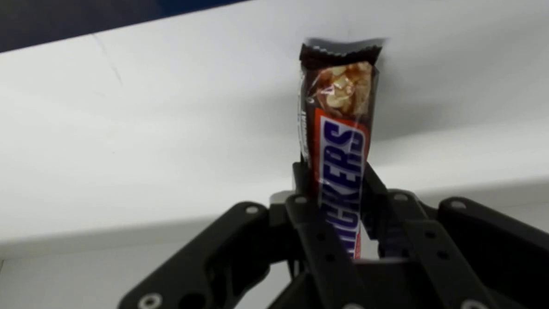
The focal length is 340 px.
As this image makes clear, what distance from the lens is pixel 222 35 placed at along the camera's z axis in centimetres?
13.7

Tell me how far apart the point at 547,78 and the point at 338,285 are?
0.169 meters

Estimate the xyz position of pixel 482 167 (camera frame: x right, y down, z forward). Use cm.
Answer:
(16.1, 1.0, 26.5)

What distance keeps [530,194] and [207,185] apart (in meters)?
0.302

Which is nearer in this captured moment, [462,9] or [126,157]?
[462,9]

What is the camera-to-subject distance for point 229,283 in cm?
10.4

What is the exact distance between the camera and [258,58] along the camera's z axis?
14.9cm

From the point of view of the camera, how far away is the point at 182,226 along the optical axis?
371mm

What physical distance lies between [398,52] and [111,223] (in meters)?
0.323

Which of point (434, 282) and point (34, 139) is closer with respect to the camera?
point (434, 282)

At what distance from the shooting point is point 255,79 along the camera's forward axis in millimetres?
161

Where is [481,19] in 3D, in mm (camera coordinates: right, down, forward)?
(83, -54, 136)

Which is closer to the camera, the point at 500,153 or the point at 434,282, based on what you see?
the point at 434,282

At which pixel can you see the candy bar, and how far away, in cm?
(341,137), 13.6 cm

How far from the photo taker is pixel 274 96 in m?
0.174

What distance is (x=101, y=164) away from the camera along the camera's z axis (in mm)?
231

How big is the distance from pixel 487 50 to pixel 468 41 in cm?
1.4

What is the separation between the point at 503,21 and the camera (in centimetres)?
13.8
